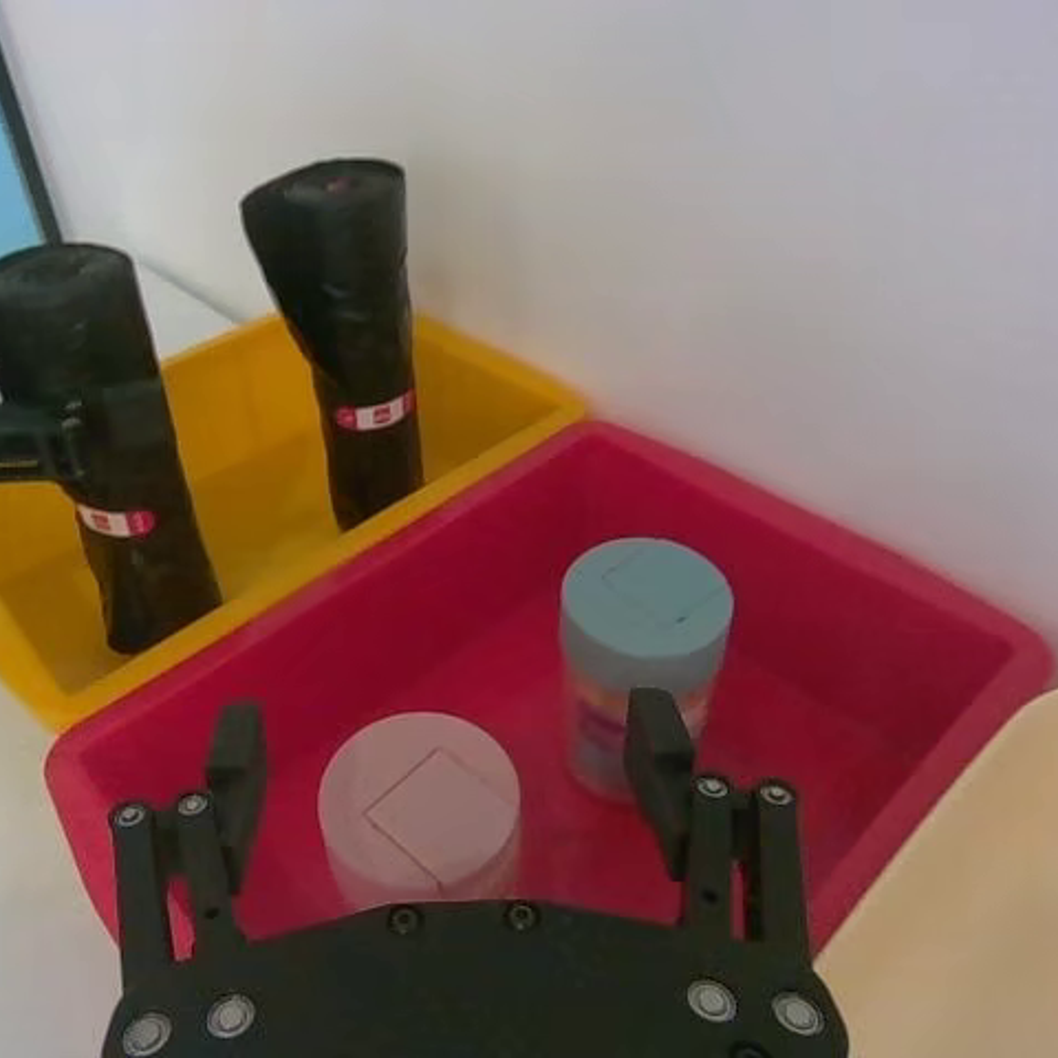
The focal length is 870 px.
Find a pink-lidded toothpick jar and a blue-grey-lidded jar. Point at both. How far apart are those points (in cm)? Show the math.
Pink-lidded toothpick jar: pixel (419, 818), depth ≈ 20.4 cm
Blue-grey-lidded jar: pixel (649, 664), depth ≈ 23.9 cm
Difference in the image plane ≈ 7.1 cm
Depth difference = 23.9 − 20.4 = 3.5 cm
Total distance = √(difference in the image plane² + depth difference²) = √(7.1² + 3.5²) = 7.9 cm
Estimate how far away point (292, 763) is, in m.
0.31
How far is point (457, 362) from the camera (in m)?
0.41
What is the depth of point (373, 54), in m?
0.38
